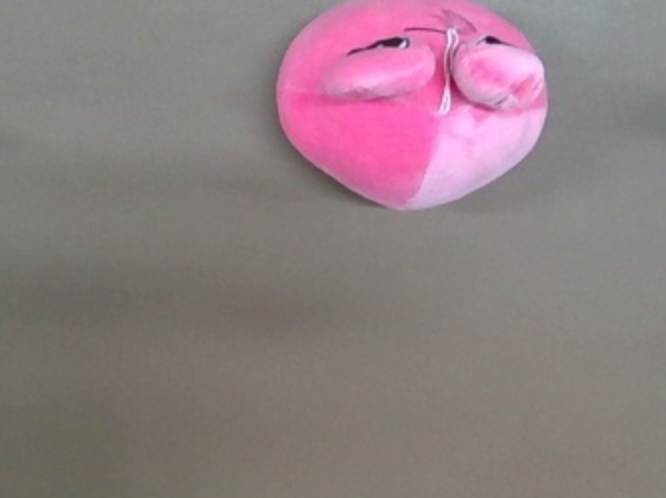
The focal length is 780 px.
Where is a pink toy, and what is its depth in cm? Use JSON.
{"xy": [409, 97], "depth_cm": 46.5}
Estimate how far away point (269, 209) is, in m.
0.644
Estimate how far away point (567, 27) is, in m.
0.603
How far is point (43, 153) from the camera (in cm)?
63.6
